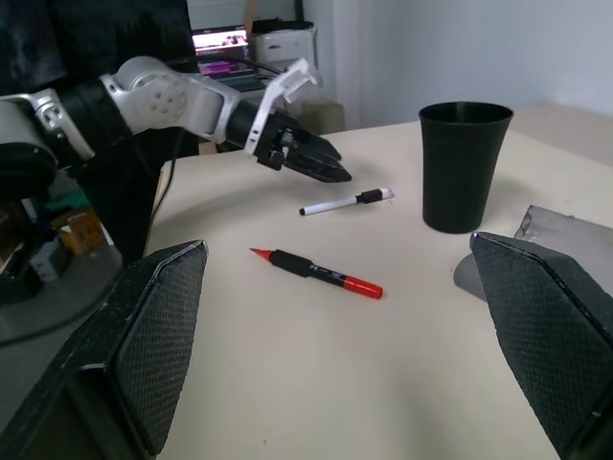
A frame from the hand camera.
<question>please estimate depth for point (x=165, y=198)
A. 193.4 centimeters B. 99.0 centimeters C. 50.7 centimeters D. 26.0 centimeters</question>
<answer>C</answer>
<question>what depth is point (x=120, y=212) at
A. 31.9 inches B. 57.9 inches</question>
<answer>A</answer>
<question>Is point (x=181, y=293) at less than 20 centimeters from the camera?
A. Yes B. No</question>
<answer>A</answer>
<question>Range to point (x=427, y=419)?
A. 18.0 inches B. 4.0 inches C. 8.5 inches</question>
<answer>C</answer>
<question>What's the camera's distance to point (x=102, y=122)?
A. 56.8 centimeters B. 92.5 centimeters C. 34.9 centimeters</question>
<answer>C</answer>
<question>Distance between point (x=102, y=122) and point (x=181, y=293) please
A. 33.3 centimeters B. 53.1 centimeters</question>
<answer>A</answer>
